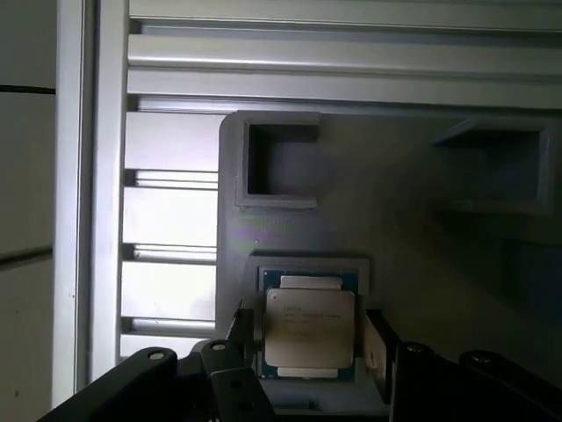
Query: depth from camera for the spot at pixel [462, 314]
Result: 0.18 m
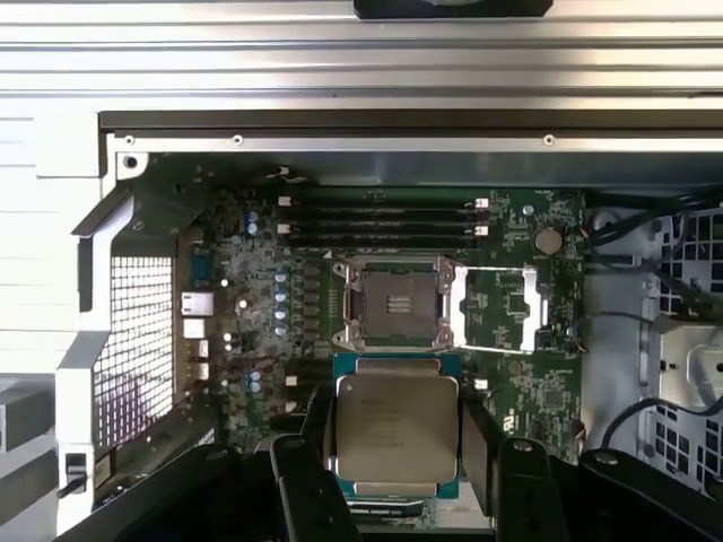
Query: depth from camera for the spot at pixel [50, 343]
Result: 0.38 m
